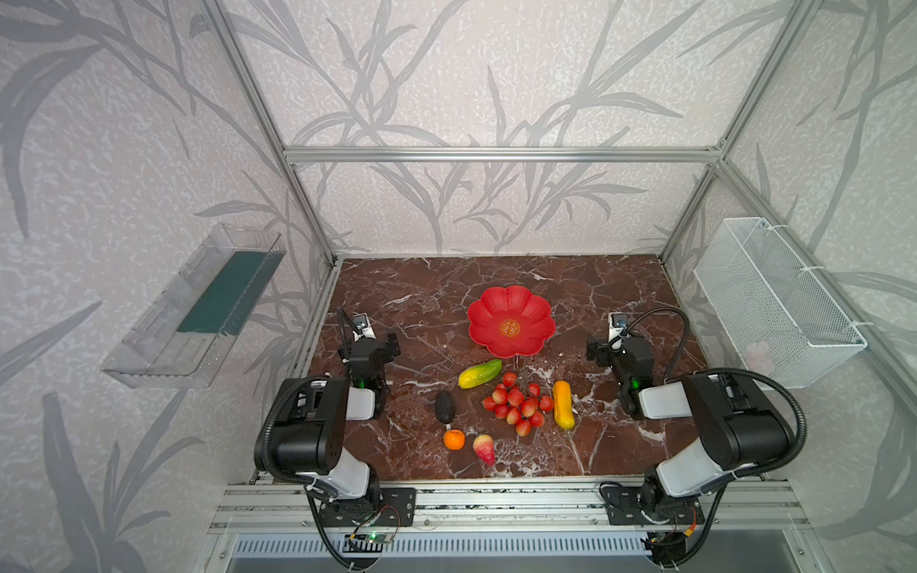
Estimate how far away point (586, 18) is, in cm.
75.3
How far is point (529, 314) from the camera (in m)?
1.076
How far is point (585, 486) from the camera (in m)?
0.799
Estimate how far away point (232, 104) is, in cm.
79.6
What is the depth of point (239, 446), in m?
0.824
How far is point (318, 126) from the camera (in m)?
0.921
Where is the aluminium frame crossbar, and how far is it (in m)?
(680, 154), 0.961 m
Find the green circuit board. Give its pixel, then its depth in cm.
(373, 537), 72.2 cm
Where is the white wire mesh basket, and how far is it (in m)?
(771, 335), 0.802 m
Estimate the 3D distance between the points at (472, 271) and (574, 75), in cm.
63.2
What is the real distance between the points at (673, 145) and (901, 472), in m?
0.818
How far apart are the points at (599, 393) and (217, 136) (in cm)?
108.2
